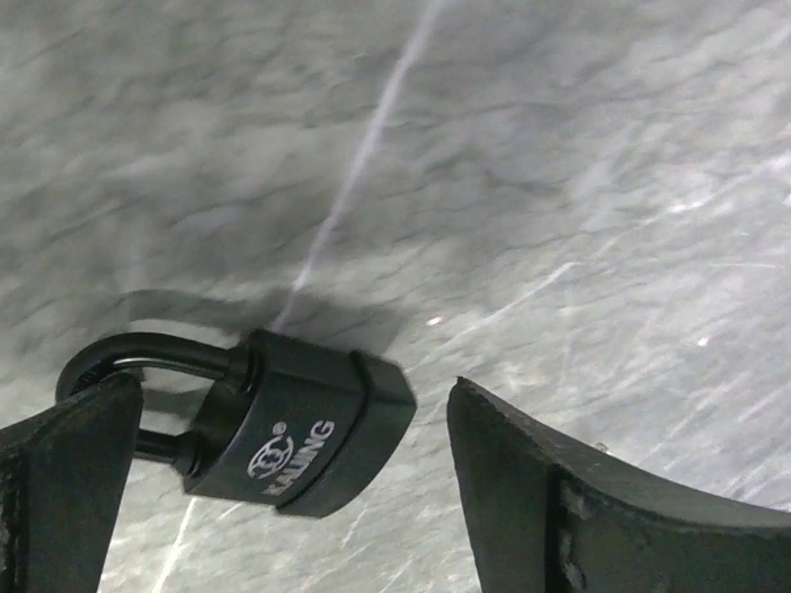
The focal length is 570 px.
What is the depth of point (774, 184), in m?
0.179
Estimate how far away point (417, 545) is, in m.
0.276
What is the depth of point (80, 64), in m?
0.102
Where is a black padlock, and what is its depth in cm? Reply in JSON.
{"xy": [290, 440], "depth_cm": 14.7}
